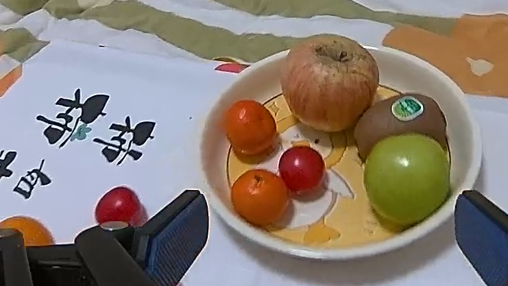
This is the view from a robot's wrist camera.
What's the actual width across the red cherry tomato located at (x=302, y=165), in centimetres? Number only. 3.0
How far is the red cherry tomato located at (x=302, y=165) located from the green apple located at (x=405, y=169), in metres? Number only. 0.070
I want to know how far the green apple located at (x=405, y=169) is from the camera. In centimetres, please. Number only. 30.0
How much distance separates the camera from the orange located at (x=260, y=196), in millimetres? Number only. 309
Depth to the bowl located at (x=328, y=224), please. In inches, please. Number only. 12.8
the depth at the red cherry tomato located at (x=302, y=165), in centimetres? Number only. 33.1
